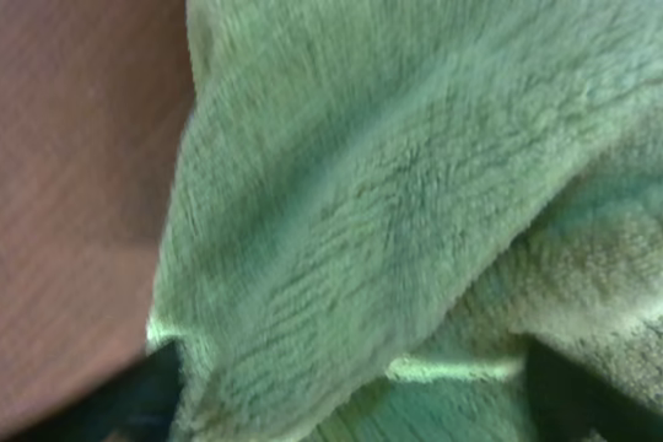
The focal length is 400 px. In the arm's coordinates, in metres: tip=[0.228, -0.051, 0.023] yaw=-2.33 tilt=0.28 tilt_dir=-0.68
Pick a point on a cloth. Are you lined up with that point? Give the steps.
Cloth: at (458, 184)
Going straight down, the gripper lands at: (346, 365)
Error right in the image ≈ 0.025 m
Error up in the image ≈ 0.043 m
Image right, in the arm's axes = (cos(yaw), sin(yaw)) = (cos(-2.33), sin(-2.33)) = (-0.688, -0.725)
Image up, in the arm's axes = (-sin(yaw), cos(yaw)) = (0.725, -0.688)
Move = error right * image right + error up * image up = 0.025 * (-0.688, -0.725) + 0.043 * (0.725, -0.688) = (0.014, -0.048) m
Goal = tip + move = (0.228, -0.051) + (0.014, -0.048) = (0.242, -0.099) m
Distance to move = sqrt(0.014^2 + (-0.048)^2) = 0.050 m
Lined up (within 0.02 m)? 0.050 >= 0.02, so no
